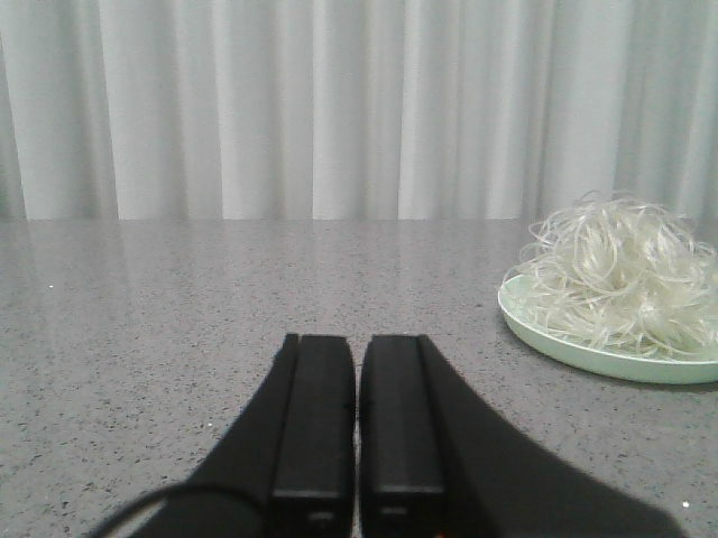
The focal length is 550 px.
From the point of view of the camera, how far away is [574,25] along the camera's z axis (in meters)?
0.744

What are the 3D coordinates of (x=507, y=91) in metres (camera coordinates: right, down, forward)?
(0.200, -0.208, 0.750)

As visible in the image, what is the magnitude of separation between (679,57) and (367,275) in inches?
21.55

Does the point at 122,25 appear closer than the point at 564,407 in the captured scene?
No

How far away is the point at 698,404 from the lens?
323 millimetres

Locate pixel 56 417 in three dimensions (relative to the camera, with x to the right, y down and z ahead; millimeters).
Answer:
(-172, 98, 314)

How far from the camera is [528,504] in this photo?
0.062m

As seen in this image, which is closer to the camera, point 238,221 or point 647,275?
point 647,275

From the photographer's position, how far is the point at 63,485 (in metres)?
0.259

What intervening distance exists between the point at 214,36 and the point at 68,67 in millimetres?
210

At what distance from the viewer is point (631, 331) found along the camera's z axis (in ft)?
1.194

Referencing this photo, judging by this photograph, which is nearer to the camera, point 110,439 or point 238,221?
point 110,439

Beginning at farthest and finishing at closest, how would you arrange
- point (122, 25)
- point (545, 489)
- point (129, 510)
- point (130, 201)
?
point (130, 201) > point (122, 25) > point (129, 510) > point (545, 489)

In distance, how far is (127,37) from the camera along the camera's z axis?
2.402 feet

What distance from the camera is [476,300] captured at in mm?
484

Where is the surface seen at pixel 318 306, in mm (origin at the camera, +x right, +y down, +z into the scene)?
(-36, 54, 473)

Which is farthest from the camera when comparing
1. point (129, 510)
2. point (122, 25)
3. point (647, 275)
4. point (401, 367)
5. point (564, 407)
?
point (122, 25)

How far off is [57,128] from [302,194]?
1.151ft

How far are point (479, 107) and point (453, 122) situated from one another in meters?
0.041

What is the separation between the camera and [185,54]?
2.458ft

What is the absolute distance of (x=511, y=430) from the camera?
7.8 centimetres

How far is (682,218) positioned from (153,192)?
29.89 inches

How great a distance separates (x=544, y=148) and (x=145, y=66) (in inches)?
22.41
